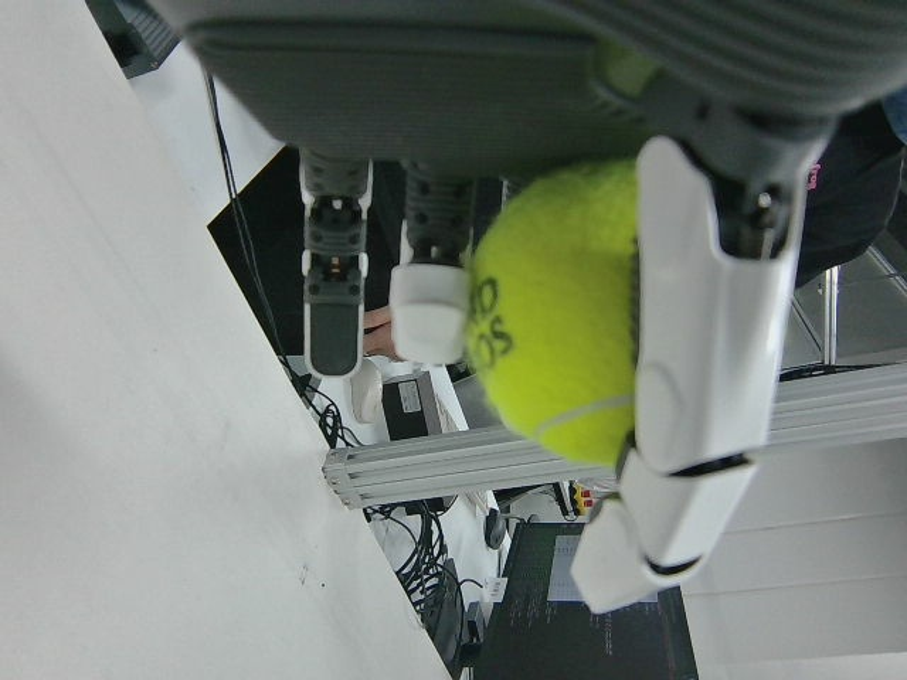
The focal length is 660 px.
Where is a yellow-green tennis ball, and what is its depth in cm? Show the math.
Location: (553, 296)
Endpoints: (548, 448), (555, 173)
Span in pixels = sqrt((555 - 548)^2 + (448 - 173)^2) = 275 px
Actual span ≈ 4.9 cm
Distance = focal length * actual span / span in pixels = 660 * 4.9 / 275 = 11.8 cm
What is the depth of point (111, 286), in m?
0.448
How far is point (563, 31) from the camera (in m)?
0.074
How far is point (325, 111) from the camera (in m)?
0.085
